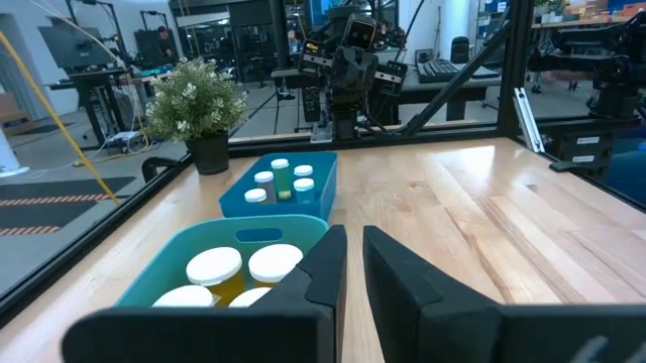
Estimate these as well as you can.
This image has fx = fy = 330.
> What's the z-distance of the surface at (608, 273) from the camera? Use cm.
31.4
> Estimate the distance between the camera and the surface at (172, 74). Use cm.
58.1
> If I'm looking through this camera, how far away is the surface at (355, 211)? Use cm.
47.8
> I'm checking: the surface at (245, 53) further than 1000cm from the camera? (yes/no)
No
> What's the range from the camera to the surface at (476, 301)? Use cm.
5.9
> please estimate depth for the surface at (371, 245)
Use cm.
8.9
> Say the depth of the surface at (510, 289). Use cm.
30.7
